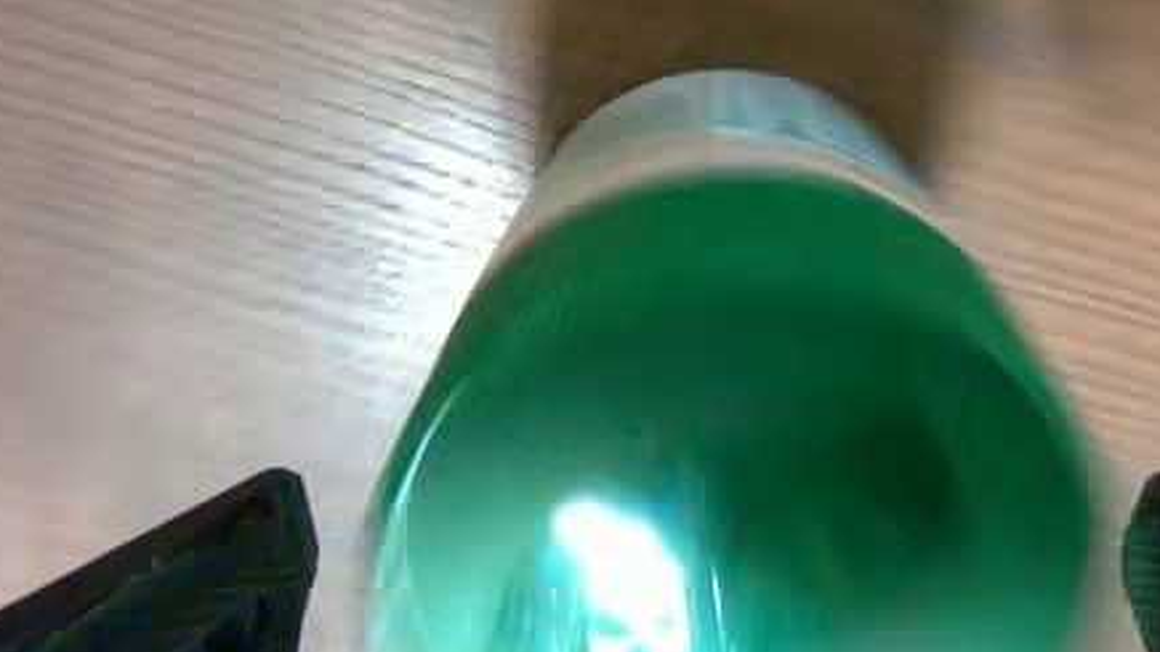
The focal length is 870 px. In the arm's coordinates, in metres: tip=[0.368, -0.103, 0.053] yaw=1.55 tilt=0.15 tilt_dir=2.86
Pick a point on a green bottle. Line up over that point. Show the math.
Green bottle: pixel (738, 480)
Where the gripper would land: (702, 521)
Gap right in the image: about 0.002 m
Gap up in the image: about 0.020 m
Image right, in the arm's axes = (cos(yaw), sin(yaw)) = (cos(1.55), sin(1.55)) = (0.021, 1.000)
Image up, in the arm's axes = (-sin(yaw), cos(yaw)) = (-1.000, 0.021)
Move = gap right * image right + gap up * image up = 0.002 * (0.021, 1.000) + 0.020 * (-1.000, 0.021) = (-0.020, 0.002) m
Target = tip + move = (0.368, -0.103) + (-0.020, 0.002) = (0.348, -0.101) m
Distance to move = sqrt((-0.020)^2 + 0.002^2) = 0.02010 m
Lined up before the move (within 0.02 m)? 0.02010 >= 0.02, so no
